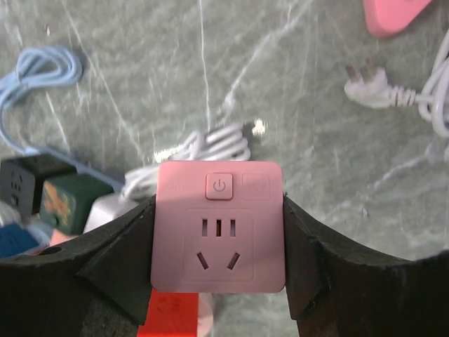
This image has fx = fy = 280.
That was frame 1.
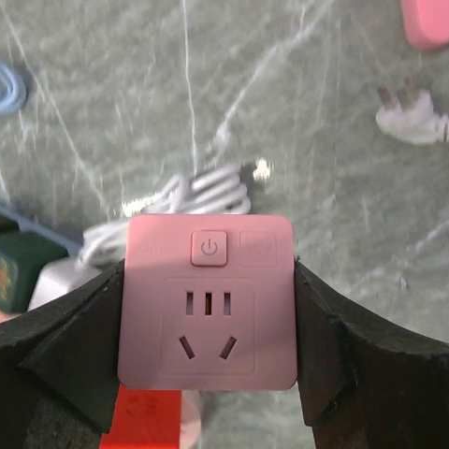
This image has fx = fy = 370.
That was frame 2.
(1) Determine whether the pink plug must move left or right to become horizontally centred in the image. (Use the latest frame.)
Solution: left
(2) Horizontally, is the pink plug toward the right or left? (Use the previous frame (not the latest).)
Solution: right
